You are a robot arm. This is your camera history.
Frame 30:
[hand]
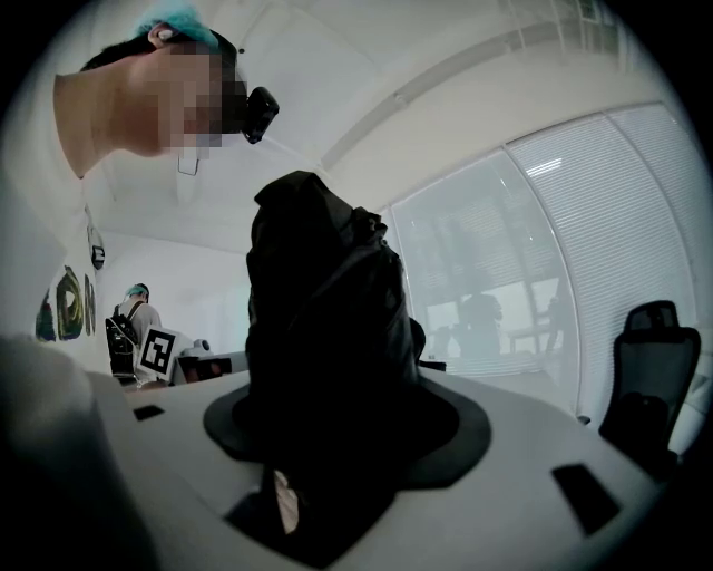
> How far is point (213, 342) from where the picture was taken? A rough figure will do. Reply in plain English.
I'd say 1.7m.
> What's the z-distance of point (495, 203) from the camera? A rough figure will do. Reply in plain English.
It's about 0.9m away.
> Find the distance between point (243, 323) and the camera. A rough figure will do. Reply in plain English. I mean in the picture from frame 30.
Roughly 2.2m.
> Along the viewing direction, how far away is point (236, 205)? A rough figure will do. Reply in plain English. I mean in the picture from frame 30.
Maybe 1.9m.
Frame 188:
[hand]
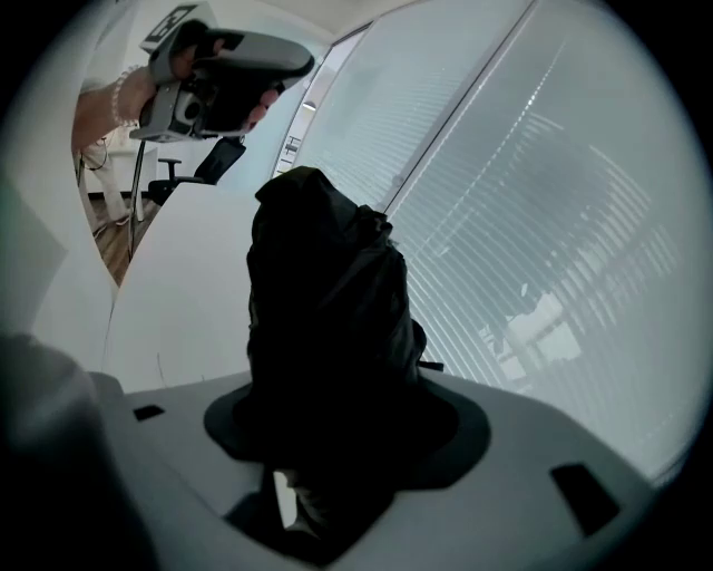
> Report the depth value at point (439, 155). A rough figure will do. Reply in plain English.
Maybe 0.4m.
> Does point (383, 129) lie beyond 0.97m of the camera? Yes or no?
no
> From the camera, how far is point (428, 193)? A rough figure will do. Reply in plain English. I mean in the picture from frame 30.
Close to 1.3m.
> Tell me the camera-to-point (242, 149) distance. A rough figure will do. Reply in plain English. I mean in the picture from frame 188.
The camera is 1.0m from point (242, 149).
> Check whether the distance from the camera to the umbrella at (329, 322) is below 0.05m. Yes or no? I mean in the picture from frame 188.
no
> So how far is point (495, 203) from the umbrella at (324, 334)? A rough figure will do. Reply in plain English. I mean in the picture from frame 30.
roughly 1.4m
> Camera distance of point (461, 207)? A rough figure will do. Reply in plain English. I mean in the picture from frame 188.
About 0.4m from the camera.
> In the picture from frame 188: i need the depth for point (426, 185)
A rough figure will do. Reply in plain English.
It's about 0.4m away.
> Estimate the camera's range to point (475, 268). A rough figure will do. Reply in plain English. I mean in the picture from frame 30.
1.0m from the camera.
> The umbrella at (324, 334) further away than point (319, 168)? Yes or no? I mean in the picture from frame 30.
no
